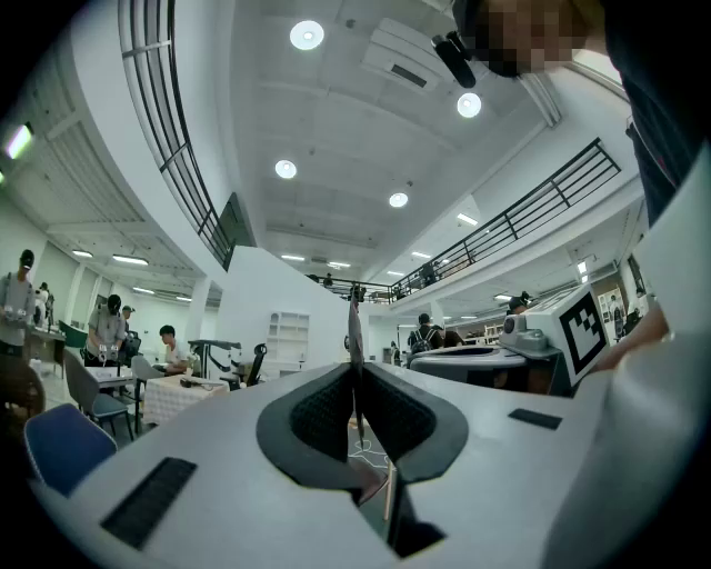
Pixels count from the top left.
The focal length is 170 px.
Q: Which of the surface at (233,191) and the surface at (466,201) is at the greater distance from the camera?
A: I think the surface at (466,201).
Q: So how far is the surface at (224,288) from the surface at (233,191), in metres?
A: It comes to 2.96 metres.
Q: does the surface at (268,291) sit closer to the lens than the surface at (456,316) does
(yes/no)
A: yes
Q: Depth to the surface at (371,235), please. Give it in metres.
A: Depth: 8.41 metres.
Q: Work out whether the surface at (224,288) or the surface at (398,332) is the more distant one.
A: I think the surface at (398,332).
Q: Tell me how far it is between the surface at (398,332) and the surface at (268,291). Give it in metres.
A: Approximately 6.45 metres.
